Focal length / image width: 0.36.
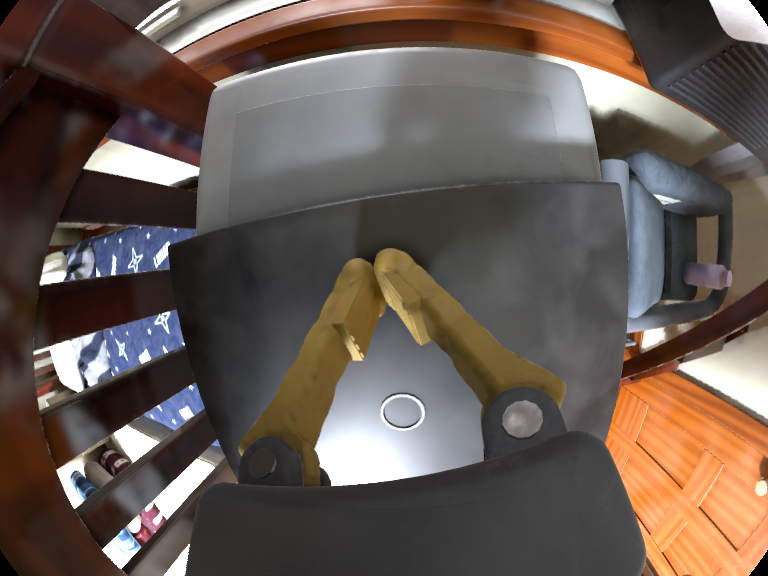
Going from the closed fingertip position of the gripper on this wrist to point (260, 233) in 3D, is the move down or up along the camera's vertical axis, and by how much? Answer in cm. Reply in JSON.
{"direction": "up", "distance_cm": 2.5}

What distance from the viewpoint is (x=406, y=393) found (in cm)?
14.7

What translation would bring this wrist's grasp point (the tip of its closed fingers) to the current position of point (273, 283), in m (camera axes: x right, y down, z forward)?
(-0.059, 0.003, 0.011)

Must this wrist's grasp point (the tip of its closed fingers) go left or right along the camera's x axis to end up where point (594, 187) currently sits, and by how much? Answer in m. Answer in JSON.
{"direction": "right", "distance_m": 0.122}

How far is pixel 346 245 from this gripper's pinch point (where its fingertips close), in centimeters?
2.4

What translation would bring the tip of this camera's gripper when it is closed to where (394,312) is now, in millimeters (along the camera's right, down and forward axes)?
(7, 18, 7)

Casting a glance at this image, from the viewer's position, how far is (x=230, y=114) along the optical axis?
165 millimetres

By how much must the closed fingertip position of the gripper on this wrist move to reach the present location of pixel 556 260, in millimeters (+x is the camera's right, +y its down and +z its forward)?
(94, -10, -6)

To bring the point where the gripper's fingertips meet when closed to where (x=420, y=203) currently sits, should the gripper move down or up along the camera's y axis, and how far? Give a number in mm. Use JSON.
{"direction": "up", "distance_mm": 37}

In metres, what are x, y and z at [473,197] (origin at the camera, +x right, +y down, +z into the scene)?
(0.045, -0.045, 0.130)

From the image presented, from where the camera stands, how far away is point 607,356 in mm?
132

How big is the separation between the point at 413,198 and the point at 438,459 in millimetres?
155

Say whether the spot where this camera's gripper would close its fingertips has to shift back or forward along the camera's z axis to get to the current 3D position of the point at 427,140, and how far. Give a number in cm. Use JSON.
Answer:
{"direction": "forward", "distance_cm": 1.9}

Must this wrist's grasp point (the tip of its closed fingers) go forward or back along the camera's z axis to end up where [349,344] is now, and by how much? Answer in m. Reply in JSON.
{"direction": "back", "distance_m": 0.031}

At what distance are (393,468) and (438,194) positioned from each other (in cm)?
16.7

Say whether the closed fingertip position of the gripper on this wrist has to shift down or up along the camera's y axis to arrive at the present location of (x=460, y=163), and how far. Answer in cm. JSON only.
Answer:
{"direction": "up", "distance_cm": 7.0}

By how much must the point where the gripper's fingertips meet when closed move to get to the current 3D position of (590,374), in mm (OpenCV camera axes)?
(130, 59, -1)

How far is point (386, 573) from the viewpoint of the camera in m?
0.025

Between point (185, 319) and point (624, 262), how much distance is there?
285 mm

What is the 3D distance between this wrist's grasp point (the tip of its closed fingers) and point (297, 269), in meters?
0.045
